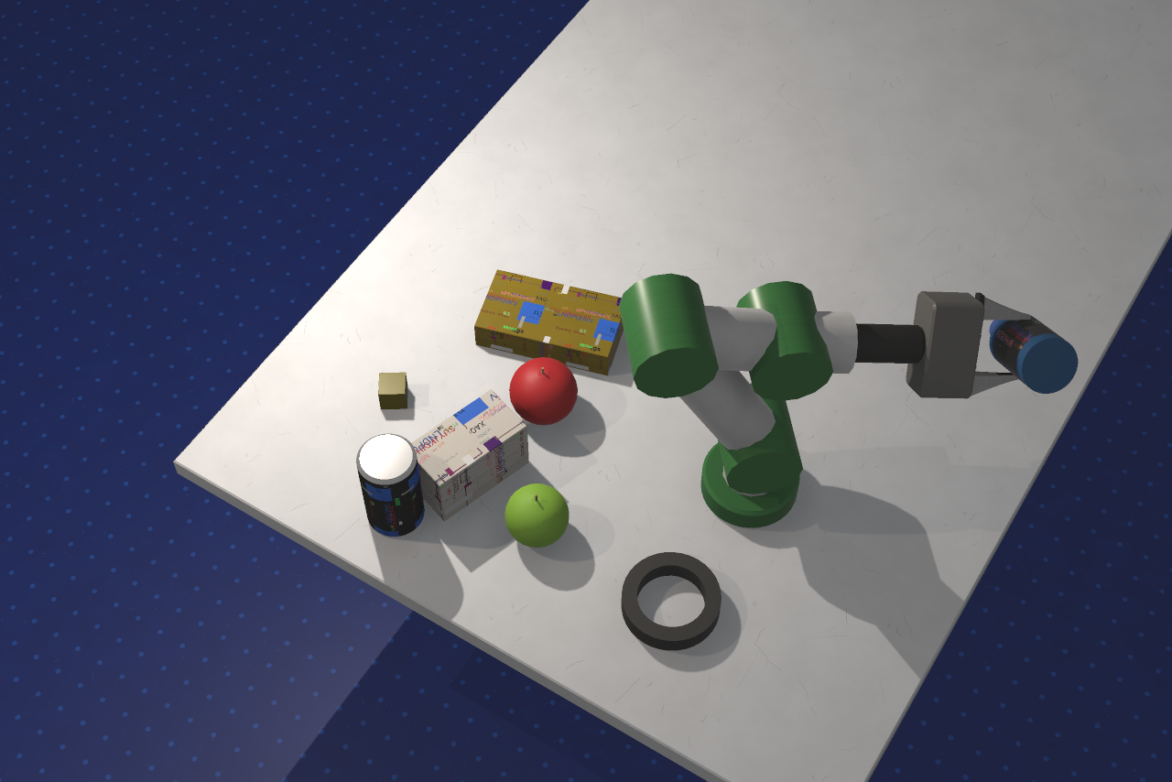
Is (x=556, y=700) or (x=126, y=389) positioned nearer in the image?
(x=556, y=700)

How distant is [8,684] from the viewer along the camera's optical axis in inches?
100.19

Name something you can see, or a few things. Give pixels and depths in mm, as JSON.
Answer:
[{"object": "bottle", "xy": [1033, 353], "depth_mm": 1737}, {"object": "box", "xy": [550, 321], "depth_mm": 2052}]

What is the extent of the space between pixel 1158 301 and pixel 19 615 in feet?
6.482

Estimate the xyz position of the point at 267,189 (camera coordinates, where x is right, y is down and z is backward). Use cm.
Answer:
(-58.5, -37.1, -310.7)

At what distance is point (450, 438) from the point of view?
75.21 inches

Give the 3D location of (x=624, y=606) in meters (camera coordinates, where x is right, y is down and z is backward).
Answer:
(0.043, 0.236, -1.850)

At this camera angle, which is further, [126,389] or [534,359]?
[126,389]

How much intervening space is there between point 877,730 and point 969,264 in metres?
0.659

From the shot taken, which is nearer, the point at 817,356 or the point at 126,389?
the point at 817,356

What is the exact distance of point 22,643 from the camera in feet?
8.477

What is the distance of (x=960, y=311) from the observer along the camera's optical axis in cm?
175.0

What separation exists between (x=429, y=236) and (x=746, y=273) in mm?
410

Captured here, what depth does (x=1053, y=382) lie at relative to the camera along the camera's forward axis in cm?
175.2

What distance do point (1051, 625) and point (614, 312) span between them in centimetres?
98.4

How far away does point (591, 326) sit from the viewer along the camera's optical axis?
2049 mm

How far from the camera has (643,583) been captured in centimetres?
188.3

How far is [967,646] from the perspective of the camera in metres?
2.583
